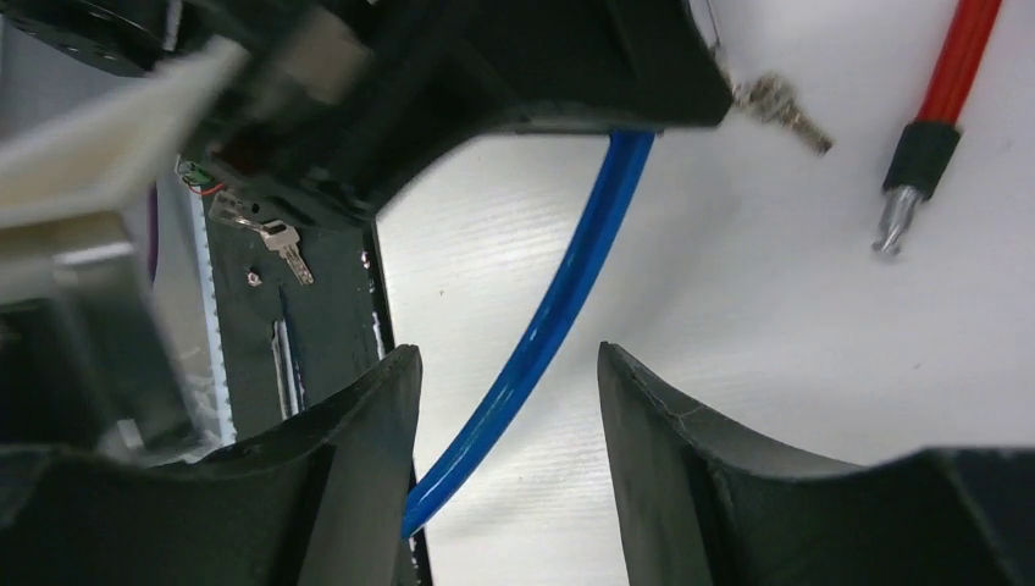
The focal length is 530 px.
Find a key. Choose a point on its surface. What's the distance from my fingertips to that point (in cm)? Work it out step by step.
Where the fingertips would meet: at (509, 354), depth ~ 15.0 cm
Key: at (767, 97), depth ~ 21.4 cm
Forward = object depth - fingertip depth = 21.4 - 15.0 = 6.4 cm
Right of the fingertips ~ 10.4 cm
Down from the fingertips ~ -9.7 cm
Distance = sqrt(forward**2 + right**2 + down**2) = sqrt(6.4**2 + 10.4**2 + (-9.7)**2) = 15.6 cm
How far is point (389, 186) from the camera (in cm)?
8.7
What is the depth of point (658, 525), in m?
0.086
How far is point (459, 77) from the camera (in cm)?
9.6
